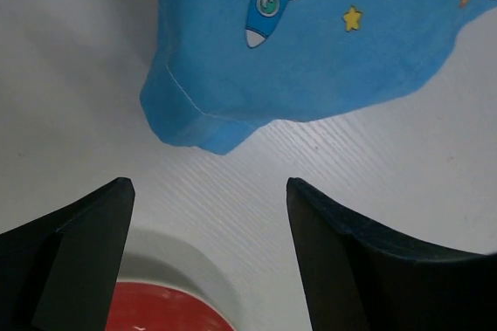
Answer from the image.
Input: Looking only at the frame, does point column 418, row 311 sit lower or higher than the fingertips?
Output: Point column 418, row 311 is lower in the frame.
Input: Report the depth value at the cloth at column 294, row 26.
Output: Estimated at 0.159 metres.
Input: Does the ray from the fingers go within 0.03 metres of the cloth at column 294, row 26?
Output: no
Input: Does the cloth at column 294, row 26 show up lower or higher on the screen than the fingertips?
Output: The cloth at column 294, row 26 is higher in the 2D image.
